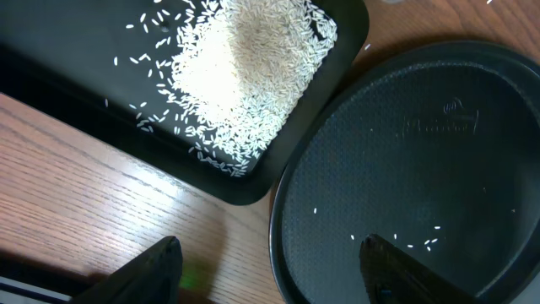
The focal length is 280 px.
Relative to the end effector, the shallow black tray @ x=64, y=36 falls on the left.
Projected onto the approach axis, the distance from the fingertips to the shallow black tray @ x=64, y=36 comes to 15.3 centimetres.
